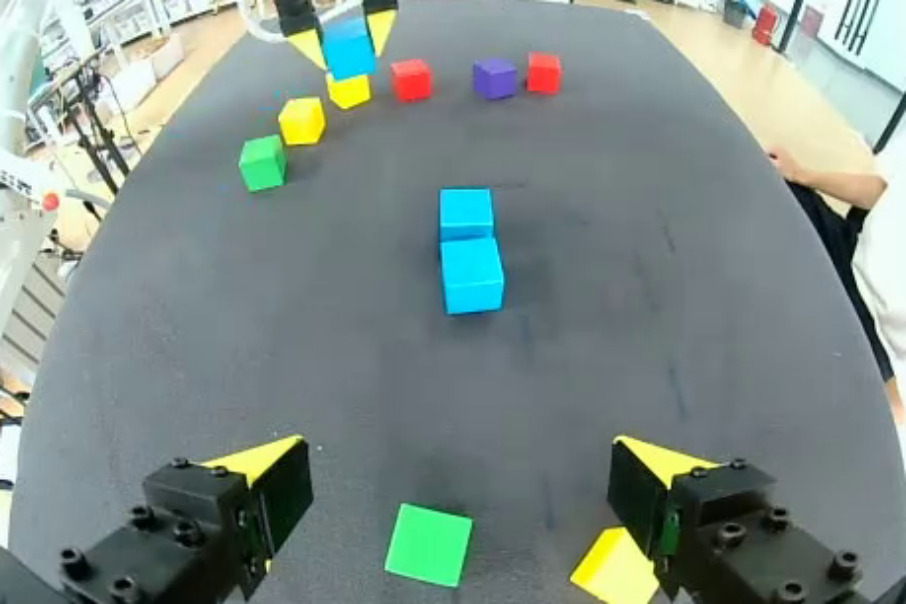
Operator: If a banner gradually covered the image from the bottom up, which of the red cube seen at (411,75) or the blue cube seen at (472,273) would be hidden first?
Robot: the blue cube
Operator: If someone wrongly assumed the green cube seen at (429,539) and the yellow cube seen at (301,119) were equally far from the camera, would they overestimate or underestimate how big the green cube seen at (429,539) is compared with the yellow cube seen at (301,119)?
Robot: overestimate
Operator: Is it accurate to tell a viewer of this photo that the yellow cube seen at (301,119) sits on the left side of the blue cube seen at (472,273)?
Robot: yes
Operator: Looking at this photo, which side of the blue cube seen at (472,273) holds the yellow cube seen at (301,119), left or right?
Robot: left
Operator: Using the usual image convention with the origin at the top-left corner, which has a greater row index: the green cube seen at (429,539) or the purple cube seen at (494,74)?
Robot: the green cube
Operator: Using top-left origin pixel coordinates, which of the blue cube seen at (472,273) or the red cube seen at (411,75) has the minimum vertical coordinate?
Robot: the red cube
